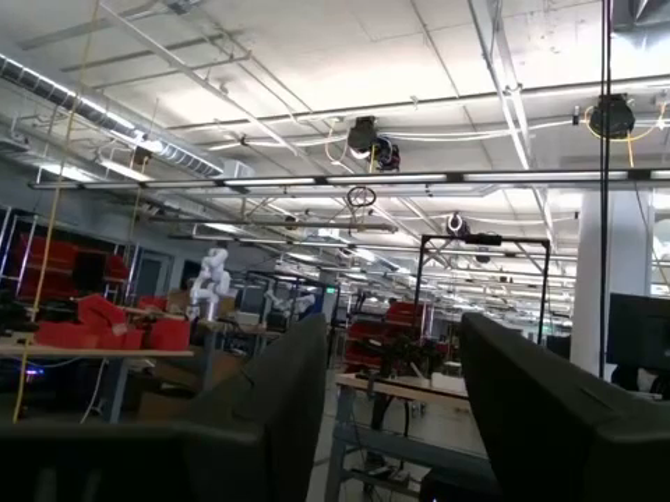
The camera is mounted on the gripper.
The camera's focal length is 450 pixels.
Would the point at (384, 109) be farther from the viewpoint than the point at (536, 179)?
yes
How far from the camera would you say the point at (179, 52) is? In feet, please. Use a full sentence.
The depth of the point at (179, 52) is 11 feet.
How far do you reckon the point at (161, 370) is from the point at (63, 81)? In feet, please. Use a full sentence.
Going straight from the point at (161, 370) to the point at (63, 81) covers 8 feet.
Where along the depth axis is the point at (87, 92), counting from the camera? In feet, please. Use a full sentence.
From where the picture was taken, the point at (87, 92) is about 13 feet away.
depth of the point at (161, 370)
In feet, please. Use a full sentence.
The point at (161, 370) appears at a camera distance of 12 feet.
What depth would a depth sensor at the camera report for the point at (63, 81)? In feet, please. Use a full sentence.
The camera depth at the point at (63, 81) is 12 feet.
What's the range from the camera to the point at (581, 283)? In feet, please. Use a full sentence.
From the lens, the point at (581, 283) is about 12 feet away.
